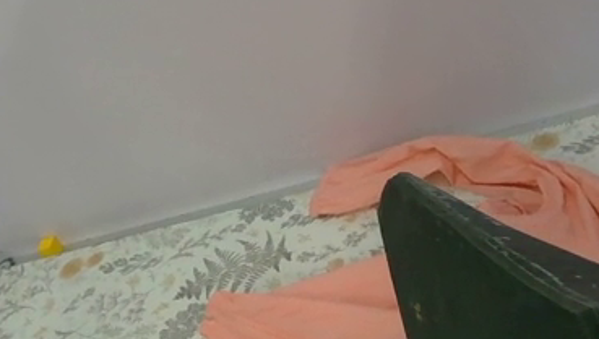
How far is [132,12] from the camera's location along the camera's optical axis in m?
0.81

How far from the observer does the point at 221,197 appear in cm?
99.7

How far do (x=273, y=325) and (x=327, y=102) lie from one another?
29.5 centimetres

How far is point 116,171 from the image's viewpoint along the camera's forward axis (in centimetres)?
97.7

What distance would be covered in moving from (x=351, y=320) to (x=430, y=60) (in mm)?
329

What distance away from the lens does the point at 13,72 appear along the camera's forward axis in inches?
34.39

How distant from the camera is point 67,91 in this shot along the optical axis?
89.2cm

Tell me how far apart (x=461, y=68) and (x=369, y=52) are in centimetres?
10.8

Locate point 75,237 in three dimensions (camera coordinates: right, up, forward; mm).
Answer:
(-352, -107, 1072)

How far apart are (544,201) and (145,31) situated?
47.5 cm

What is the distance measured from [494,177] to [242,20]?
327 mm

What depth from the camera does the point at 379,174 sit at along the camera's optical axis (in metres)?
0.87

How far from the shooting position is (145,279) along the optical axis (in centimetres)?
92.1

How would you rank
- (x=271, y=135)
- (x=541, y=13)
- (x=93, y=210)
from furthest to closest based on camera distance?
(x=93, y=210) → (x=271, y=135) → (x=541, y=13)

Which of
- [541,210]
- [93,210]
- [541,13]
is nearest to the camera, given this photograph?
[541,210]

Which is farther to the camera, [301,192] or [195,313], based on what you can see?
[301,192]

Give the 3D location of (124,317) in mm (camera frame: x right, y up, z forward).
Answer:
(-223, -186, 880)

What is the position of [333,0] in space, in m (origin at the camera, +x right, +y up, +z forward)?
(0.036, 0.192, 0.799)

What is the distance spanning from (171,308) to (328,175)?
259mm

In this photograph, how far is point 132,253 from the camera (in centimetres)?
97.6

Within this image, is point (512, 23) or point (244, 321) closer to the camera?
point (244, 321)

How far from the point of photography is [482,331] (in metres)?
0.11

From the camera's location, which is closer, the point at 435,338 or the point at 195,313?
the point at 435,338
